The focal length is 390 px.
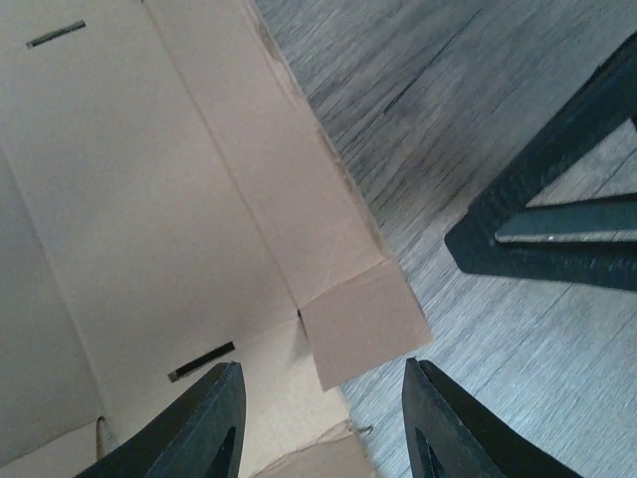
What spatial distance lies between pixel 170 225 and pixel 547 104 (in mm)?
193

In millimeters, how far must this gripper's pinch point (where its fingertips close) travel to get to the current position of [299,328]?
78

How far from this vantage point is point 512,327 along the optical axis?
0.602 ft

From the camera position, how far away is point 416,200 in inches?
7.46

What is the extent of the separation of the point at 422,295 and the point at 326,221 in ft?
0.19

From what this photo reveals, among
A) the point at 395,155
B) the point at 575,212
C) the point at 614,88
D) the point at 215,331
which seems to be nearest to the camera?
the point at 614,88

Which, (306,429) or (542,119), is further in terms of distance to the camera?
(542,119)

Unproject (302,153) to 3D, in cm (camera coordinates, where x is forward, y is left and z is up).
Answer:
(17.6, 0.9, 4.0)

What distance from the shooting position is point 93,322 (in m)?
0.17

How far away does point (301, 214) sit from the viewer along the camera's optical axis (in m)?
0.17

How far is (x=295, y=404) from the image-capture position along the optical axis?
171 mm

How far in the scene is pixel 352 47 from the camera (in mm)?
197

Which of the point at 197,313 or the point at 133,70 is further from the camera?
the point at 133,70

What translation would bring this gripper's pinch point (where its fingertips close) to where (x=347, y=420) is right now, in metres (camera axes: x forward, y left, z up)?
(0.085, -0.011, -0.048)

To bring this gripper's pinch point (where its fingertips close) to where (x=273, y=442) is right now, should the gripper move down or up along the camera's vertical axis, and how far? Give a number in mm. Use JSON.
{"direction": "down", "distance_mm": 55}

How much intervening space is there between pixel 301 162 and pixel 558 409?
16.5cm

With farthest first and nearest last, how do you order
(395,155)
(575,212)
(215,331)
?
(395,155), (215,331), (575,212)

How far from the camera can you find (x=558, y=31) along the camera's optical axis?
7.76 inches

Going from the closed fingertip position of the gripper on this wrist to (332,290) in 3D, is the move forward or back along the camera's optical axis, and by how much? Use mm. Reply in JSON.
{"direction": "forward", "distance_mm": 73}

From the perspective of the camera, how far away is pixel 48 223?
0.18 meters

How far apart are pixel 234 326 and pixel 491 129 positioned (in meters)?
0.15

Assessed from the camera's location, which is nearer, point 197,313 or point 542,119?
point 197,313

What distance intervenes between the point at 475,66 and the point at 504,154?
1.88 inches

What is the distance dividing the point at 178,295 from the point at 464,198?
14.1 cm

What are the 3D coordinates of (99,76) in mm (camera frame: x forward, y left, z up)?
(196, 114, 84)

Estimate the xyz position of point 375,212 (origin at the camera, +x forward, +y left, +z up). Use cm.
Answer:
(18.9, -2.6, 1.4)

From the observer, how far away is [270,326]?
6.76 inches
